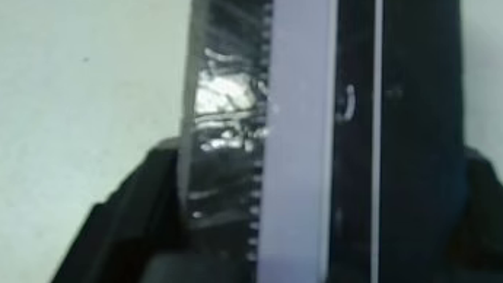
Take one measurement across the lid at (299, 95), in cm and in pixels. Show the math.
Real size ≈ 1.4 cm
Edges: (268, 94), (332, 97)
Apparent size = √((332 − 268)² + (97 − 94)²) = 64 px
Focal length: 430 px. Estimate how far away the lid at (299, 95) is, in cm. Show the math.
Distance = focal length × real size ÷ apparent size = 430 × 1.4 ÷ 64 = 9.4 cm
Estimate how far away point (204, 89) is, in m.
0.097
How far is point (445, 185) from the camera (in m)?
0.089
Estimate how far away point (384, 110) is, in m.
0.093
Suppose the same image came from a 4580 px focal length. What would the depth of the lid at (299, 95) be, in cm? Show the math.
Distance = focal length × real size ÷ apparent size = 4580 × 1.4 ÷ 64 = 100.2 cm
